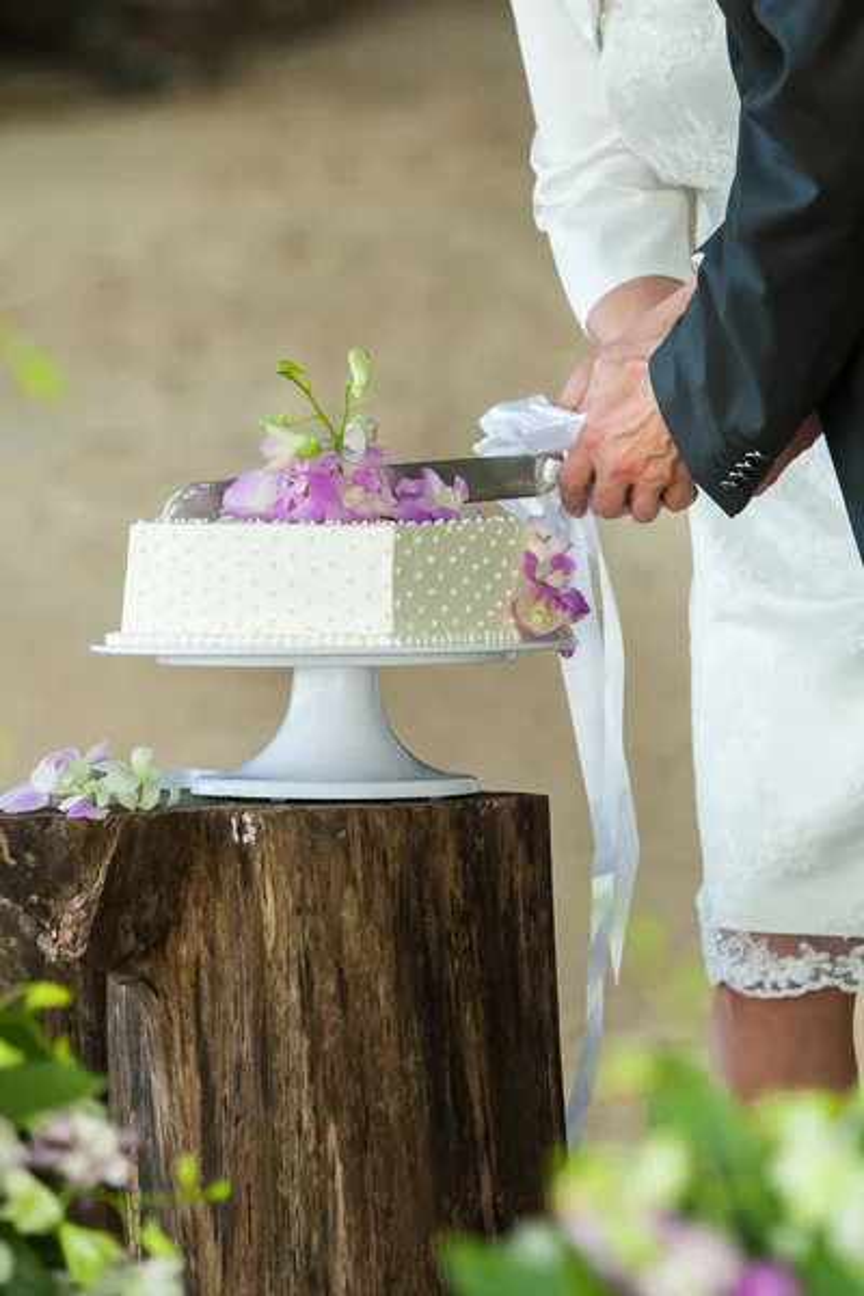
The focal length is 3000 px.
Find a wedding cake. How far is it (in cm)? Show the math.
Location: (342, 554)
Opposite edges: (130, 549), (571, 562)
Size in pixels = √((571 - 130)² + (562 - 549)²) = 441 px
Physical size ≈ 27.9 cm
Distance = focal length × physical size / size in pixels = 3000 × 27.9 / 441 = 189.8 cm
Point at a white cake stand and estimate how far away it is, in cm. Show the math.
Location: (331, 724)
Opposite edges: (93, 651), (564, 646)
Size in pixels = √((564 - 93)² + (651 - 646)²) = 471 px
Physical size ≈ 30.4 cm
Distance = focal length × physical size / size in pixels = 3000 × 30.4 / 471 = 193.6 cm
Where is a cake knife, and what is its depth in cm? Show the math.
Location: (474, 476)
Opposite edges: (163, 510), (560, 467)
Size in pixels = √((560 - 163)² + (510 - 467)²) = 399 px
Physical size ≈ 25.7 cm
Distance = focal length × physical size / size in pixels = 3000 × 25.7 / 399 = 193.2 cm
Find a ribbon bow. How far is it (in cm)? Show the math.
Location: (584, 713)
Opposite edges: (538, 396), (577, 1141)
Size in pixels = √((577 - 538)² + (1141 - 396)²) = 746 px
Physical size ≈ 49.8 cm
Distance = focal length × physical size / size in pixels = 3000 × 49.8 / 746 = 200.3 cm
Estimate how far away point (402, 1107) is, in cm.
187.3
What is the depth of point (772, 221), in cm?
166.1
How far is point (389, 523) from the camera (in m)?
1.90
